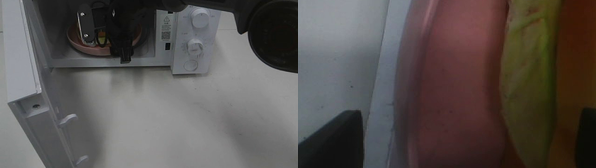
**Which direction and how far sideways to align the fingertips with the pink plate @ (x=457, y=100) (mm)?**
5 millimetres to the left.

